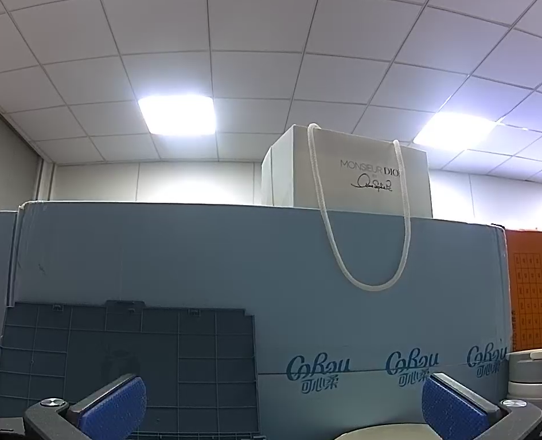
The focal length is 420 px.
Question: What's the camera-distance offset of the spot at x=449, y=57 beyond the spot at x=350, y=260 in m?
Answer: 2.18 metres

Question: What's the camera-distance offset of the spot at x=465, y=173 beyond the spot at x=394, y=397 in m?
Answer: 3.99 metres

Question: camera to the spot at x=98, y=82 distance pls
(in m)
Answer: 2.85 metres

Question: how far away is the spot at x=507, y=345 from the camera in this shot
(in m)
Answer: 0.36 metres

